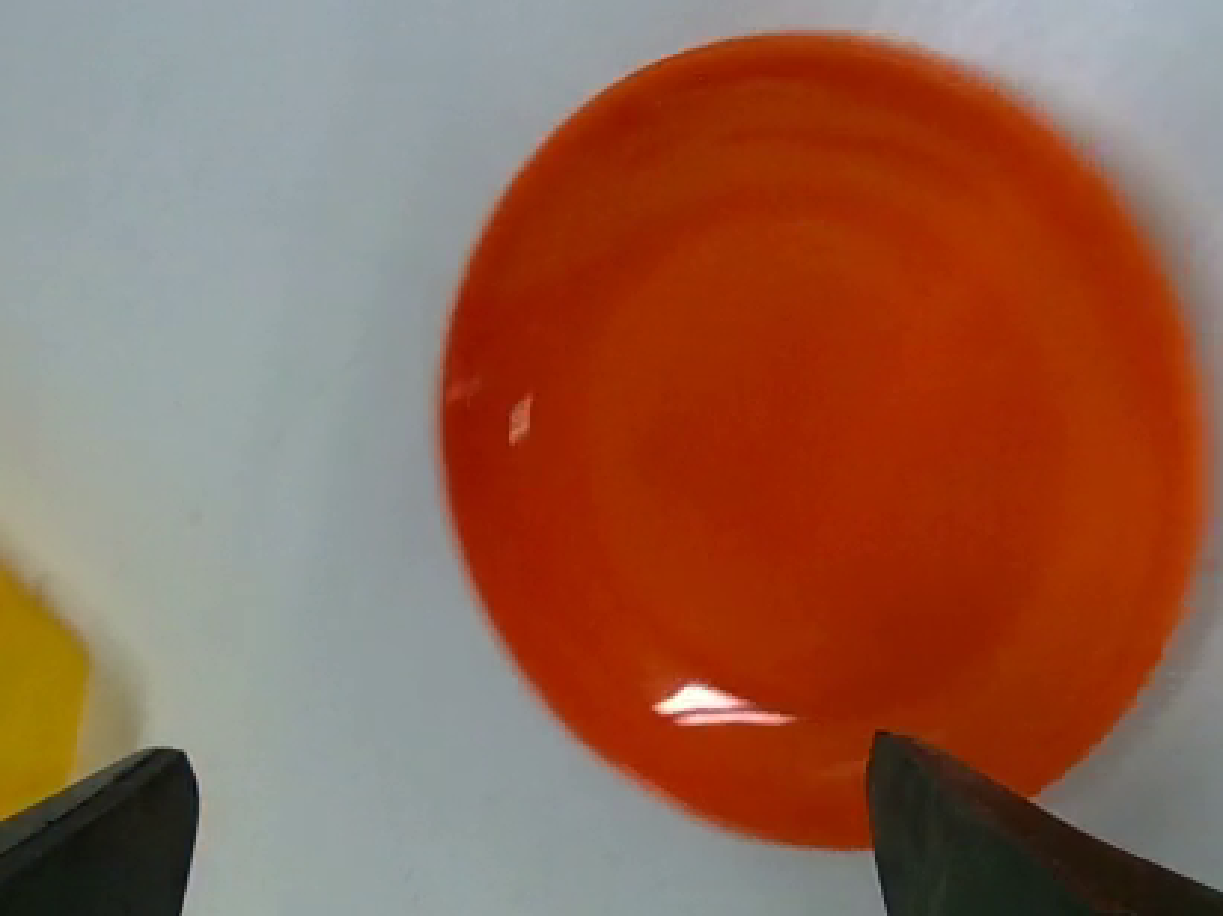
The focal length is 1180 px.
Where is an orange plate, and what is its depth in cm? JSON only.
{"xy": [825, 450], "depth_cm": 22.1}
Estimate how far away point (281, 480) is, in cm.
31.6
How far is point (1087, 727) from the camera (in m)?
0.20
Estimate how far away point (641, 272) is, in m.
0.23
